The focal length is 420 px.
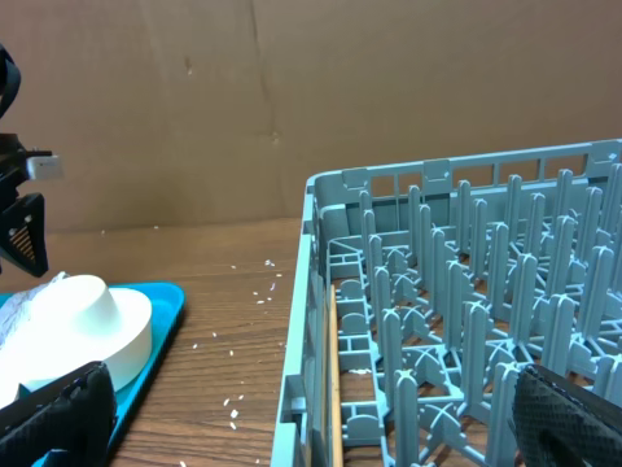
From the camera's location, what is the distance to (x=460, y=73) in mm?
525

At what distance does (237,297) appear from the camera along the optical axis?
0.464 meters

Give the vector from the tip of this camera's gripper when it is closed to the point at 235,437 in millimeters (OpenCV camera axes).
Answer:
(-54, 111, 205)

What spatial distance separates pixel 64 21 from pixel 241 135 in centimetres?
27.9

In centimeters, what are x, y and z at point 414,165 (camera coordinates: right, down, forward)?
(11.7, -7.7, 47.7)

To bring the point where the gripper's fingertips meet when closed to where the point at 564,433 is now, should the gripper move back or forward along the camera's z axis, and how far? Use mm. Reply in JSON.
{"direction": "back", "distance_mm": 18}

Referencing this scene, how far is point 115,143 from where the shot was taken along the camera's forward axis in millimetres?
632

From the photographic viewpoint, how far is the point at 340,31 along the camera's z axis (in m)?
0.522

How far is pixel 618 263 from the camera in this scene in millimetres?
349

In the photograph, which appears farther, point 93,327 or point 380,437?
point 93,327

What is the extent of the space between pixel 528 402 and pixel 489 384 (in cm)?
24.2

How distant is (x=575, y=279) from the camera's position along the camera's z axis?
1.275 feet

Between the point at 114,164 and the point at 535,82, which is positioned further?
the point at 114,164

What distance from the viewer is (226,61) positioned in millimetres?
555

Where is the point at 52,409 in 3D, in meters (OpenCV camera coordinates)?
(-0.046, 0.031, 0.074)

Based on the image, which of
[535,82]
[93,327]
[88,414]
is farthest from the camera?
[535,82]

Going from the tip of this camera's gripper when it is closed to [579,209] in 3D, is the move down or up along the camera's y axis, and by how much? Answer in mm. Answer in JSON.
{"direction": "up", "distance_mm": 61}

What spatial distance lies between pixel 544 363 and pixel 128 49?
598 mm

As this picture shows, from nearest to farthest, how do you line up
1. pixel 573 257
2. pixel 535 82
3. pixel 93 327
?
pixel 93 327 → pixel 573 257 → pixel 535 82

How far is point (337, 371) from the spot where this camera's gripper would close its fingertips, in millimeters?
234

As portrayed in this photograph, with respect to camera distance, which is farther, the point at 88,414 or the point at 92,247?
the point at 92,247

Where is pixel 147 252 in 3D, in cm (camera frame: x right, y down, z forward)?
(-23.5, 2.7, 60.4)

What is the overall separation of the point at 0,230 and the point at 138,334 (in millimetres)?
147

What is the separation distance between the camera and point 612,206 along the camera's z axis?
43.7cm

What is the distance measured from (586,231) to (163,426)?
15.87 inches

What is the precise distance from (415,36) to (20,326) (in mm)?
515

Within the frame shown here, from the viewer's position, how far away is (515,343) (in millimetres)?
328
